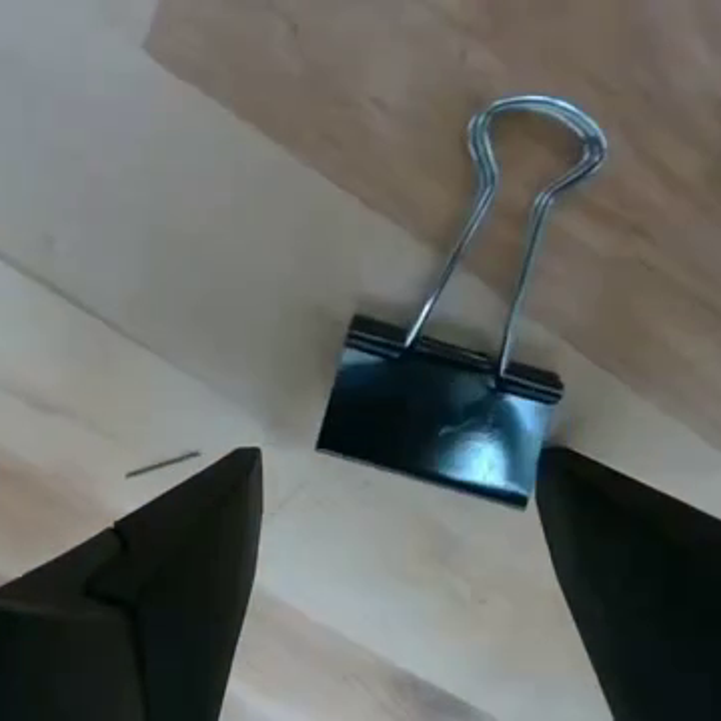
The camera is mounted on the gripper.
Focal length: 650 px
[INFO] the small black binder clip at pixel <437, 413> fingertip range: 1.7 cm
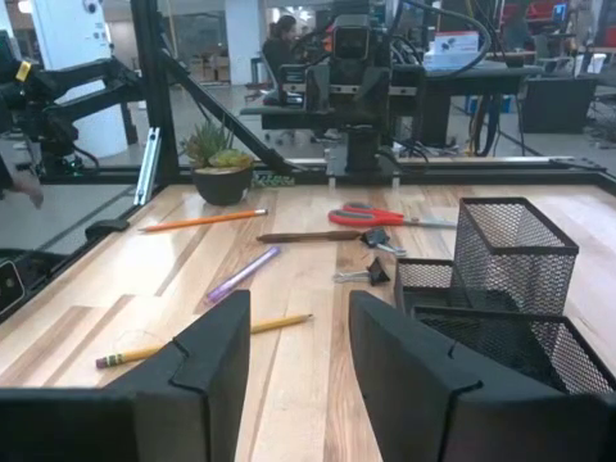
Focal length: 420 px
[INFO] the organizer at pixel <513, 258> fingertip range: 23.3 cm
